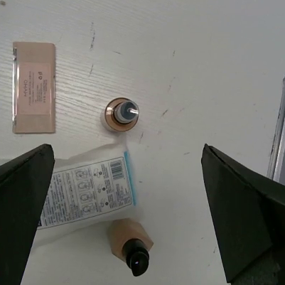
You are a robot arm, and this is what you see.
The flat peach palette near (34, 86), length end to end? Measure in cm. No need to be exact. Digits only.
11
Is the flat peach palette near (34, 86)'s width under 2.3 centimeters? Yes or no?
No
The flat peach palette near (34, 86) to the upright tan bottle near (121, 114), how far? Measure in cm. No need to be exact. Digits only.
12
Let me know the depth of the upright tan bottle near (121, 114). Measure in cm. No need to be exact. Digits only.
27
